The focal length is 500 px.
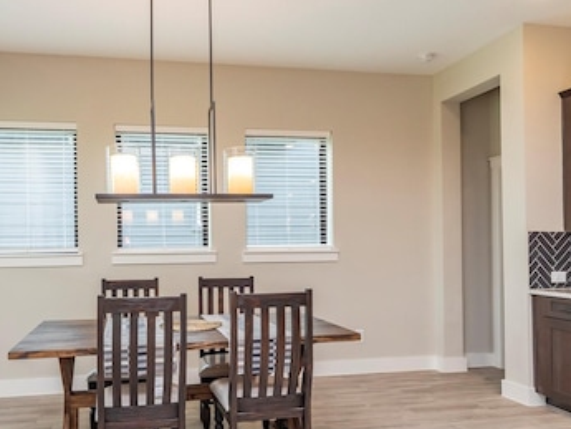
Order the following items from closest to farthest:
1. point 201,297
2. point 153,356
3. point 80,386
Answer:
point 153,356 → point 80,386 → point 201,297

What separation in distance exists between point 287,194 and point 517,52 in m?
2.16

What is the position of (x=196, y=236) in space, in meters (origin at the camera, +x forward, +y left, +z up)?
(4.52, 0.85, -0.20)

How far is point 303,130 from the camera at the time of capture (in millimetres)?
4901

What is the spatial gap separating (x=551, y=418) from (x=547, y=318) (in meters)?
0.71

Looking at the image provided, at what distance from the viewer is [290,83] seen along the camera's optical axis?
4.88m

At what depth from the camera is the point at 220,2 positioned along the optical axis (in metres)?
3.48

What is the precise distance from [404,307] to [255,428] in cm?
228

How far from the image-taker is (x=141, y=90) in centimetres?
437

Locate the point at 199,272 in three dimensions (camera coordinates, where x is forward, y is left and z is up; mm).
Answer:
(4445, 805, -533)

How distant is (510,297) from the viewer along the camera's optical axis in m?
4.33

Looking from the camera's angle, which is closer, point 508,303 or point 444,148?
point 508,303

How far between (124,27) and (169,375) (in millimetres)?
2736

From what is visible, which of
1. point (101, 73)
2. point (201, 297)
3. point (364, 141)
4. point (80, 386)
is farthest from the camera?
point (364, 141)

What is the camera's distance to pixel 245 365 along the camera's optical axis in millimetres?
2393

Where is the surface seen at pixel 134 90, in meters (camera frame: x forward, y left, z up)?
(4.35, 1.37, 1.11)

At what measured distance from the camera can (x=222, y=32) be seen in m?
3.96

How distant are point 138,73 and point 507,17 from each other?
117 inches

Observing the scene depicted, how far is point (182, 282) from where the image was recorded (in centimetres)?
437

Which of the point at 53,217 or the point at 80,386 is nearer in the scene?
the point at 80,386

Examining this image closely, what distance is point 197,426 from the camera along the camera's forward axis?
3390 millimetres

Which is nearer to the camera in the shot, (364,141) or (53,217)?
(53,217)

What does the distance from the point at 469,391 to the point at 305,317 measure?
2.59 metres
